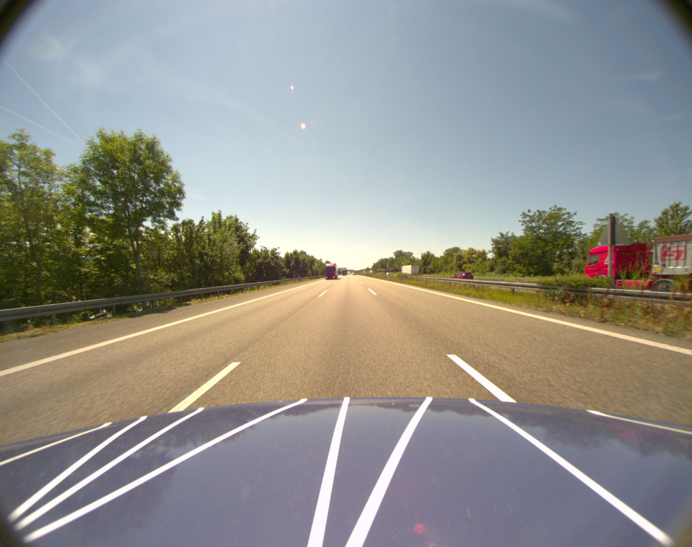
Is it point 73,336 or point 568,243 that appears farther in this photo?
point 568,243

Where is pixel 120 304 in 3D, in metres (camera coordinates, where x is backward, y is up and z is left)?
(-9.89, -1.16, 9.25)

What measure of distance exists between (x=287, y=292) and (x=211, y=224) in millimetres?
14271

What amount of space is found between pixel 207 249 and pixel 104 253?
630 cm

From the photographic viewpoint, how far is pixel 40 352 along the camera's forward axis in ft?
18.9

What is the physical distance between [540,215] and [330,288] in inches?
1606

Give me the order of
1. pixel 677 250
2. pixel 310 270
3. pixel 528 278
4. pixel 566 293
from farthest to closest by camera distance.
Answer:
pixel 310 270 → pixel 528 278 → pixel 677 250 → pixel 566 293

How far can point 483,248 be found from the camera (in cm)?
6536

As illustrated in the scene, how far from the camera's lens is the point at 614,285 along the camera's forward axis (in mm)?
8070

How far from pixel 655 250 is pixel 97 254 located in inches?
1581

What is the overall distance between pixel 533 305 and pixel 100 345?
46.6 ft

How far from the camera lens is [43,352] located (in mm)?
5777

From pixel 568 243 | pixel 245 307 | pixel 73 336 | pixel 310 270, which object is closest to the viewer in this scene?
pixel 73 336

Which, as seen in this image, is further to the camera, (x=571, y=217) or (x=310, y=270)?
(x=310, y=270)

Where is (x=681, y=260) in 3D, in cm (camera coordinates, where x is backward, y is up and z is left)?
(-1493, 94, -2056)

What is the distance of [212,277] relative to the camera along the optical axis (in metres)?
21.1

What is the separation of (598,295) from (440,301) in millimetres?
5678

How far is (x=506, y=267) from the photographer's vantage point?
48554mm

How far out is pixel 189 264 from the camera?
64.1ft

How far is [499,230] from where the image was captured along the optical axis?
168 feet

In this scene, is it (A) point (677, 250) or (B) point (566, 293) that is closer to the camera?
(B) point (566, 293)

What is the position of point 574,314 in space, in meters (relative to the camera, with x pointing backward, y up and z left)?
(-7.80, -1.24, -7.28)

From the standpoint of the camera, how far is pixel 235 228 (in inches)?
1163
